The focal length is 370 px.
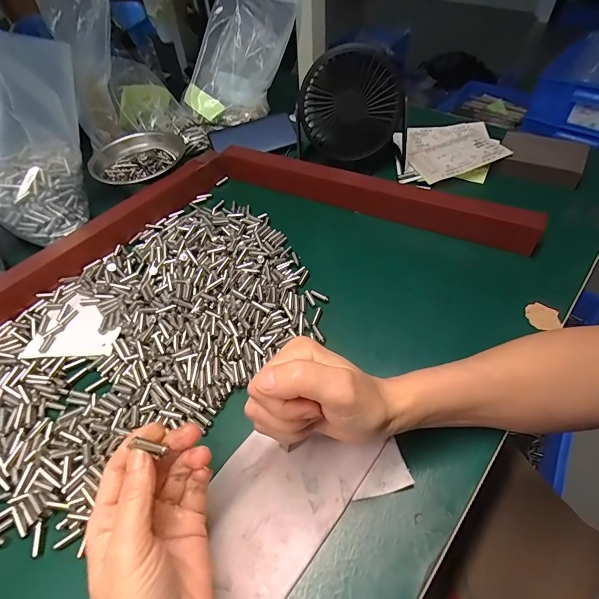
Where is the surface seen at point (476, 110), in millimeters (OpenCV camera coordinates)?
(653, -695, 1370)

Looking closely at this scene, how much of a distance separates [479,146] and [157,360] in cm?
47.4

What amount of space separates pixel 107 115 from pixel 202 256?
279mm

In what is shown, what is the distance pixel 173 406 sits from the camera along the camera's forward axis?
0.314 meters

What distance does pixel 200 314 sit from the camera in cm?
37.8

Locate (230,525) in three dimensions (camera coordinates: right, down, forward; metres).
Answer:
(-0.047, 0.156, 0.257)

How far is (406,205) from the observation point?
0.419m

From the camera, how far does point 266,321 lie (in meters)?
0.354

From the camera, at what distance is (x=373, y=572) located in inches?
9.27

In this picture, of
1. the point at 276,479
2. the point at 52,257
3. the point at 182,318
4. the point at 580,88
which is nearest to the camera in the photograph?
the point at 276,479

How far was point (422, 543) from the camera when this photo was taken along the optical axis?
0.242m

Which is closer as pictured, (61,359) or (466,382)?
(466,382)

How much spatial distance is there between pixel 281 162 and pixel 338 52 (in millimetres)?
151

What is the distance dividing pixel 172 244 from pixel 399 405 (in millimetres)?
324

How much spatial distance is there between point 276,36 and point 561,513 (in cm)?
70.6

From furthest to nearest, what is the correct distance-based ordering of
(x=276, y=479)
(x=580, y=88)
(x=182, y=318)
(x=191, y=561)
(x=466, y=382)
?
(x=580, y=88) > (x=182, y=318) > (x=276, y=479) > (x=466, y=382) > (x=191, y=561)

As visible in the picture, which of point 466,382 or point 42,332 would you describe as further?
point 42,332

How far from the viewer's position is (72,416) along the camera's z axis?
1.036ft

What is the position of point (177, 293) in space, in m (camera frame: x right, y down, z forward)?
(-0.126, -0.006, 0.386)

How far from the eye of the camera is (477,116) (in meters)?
1.365

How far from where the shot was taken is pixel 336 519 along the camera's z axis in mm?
254

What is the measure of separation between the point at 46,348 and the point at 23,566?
0.181 meters

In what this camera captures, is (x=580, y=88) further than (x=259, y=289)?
Yes
